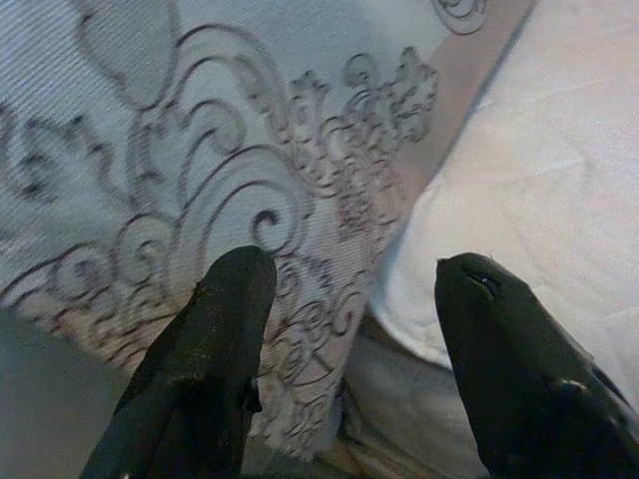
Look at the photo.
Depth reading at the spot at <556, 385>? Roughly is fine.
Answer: 2 inches
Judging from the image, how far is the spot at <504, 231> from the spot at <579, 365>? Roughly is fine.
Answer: 10 inches
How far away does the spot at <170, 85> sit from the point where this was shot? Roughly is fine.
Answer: 5 inches
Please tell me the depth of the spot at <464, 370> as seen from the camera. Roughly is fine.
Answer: 3 inches
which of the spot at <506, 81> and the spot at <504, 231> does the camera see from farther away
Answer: the spot at <506, 81>
